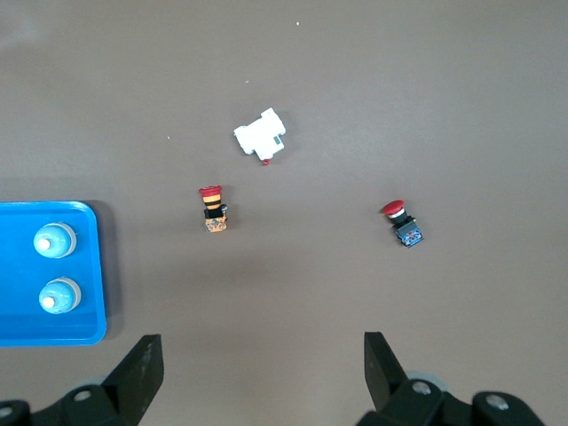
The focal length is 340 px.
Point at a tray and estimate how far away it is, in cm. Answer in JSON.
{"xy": [27, 326], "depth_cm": 64.7}
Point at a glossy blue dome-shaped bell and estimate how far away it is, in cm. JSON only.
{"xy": [54, 240], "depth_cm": 58.1}
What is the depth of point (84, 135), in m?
0.602
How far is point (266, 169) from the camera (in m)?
0.604
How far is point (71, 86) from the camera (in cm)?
59.2
